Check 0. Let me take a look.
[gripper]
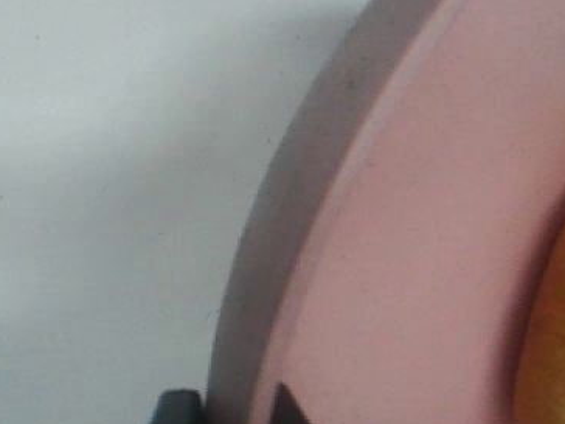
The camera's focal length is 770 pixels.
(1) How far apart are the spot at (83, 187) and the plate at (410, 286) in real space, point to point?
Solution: Roughly 12.1 cm.
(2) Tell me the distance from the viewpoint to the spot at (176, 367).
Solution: Roughly 26.2 cm.
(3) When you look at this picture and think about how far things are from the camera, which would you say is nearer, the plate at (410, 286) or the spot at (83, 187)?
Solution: The plate at (410, 286).
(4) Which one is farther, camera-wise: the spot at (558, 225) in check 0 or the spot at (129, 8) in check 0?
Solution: The spot at (129, 8) in check 0.
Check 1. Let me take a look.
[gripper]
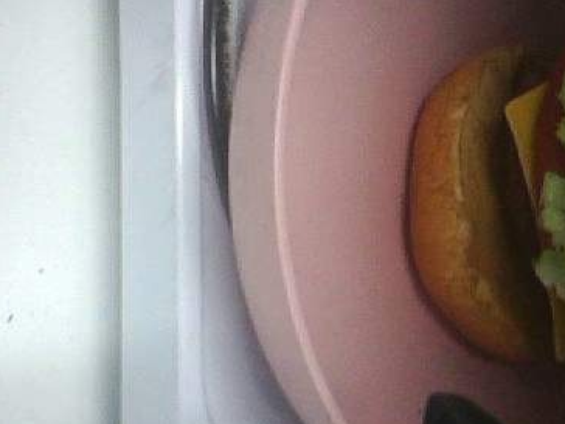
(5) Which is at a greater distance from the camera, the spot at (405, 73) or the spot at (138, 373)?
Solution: The spot at (405, 73).
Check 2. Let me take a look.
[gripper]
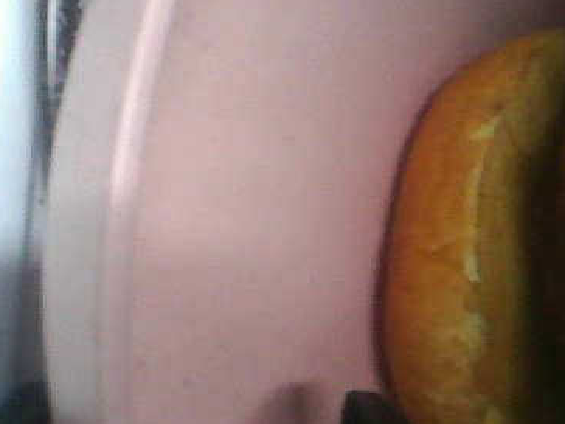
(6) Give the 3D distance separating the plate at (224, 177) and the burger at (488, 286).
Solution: Roughly 6.2 cm.
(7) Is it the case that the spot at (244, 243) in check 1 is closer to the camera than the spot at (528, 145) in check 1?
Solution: Yes.
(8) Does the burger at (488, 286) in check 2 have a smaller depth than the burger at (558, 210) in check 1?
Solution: Yes.
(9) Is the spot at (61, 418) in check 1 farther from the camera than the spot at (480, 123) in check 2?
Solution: Yes.
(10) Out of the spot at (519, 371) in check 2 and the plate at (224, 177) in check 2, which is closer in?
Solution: The plate at (224, 177) in check 2.
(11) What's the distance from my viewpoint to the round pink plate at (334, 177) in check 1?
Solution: Roughly 22.2 cm.
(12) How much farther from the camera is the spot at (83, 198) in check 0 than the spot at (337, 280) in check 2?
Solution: 6.8 cm.
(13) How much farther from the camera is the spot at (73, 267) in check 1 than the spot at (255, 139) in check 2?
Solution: 8.4 cm.
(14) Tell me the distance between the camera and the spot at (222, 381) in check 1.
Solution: Roughly 20.3 cm.
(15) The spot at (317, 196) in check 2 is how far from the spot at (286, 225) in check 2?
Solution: Roughly 1.1 cm.
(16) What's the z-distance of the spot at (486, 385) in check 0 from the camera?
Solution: Roughly 15.4 cm.
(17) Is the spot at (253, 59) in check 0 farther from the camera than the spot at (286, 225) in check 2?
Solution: Yes.
